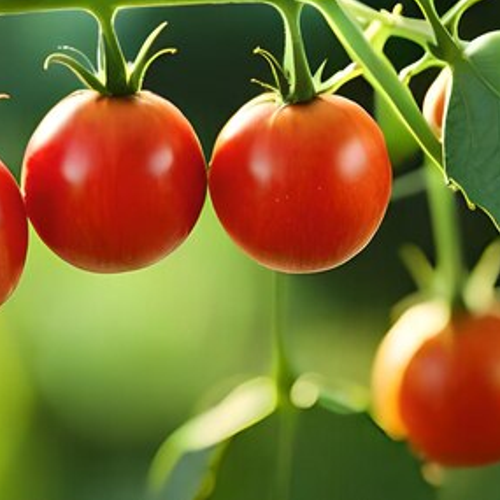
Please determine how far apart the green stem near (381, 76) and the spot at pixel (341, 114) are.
0.9 cm
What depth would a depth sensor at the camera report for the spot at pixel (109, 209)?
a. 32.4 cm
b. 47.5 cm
a
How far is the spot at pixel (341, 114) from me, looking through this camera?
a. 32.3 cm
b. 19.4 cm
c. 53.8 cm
a
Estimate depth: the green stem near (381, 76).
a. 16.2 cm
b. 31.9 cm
b
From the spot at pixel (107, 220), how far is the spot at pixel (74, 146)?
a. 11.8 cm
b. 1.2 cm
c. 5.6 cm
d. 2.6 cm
b
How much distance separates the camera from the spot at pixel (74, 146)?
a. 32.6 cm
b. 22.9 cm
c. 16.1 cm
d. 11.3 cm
a
